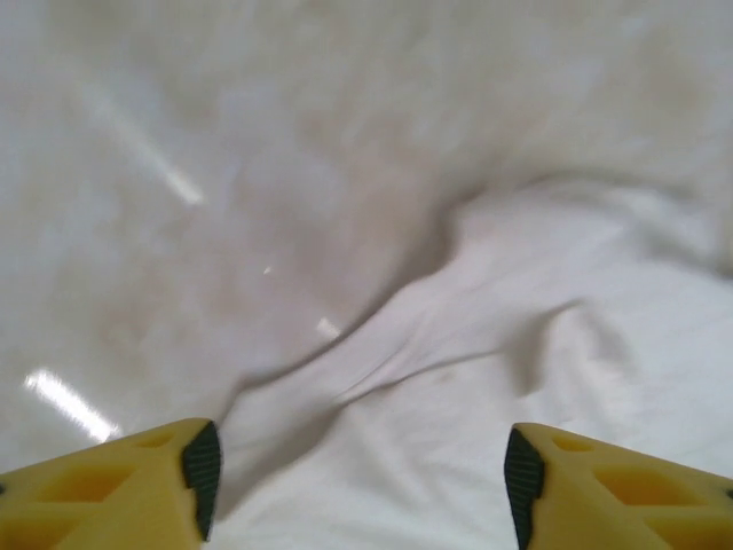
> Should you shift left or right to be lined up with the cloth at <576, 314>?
right
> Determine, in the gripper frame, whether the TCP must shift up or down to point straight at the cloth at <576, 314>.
down
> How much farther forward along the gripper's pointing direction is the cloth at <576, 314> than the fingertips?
0.145 m
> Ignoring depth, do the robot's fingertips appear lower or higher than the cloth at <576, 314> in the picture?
lower
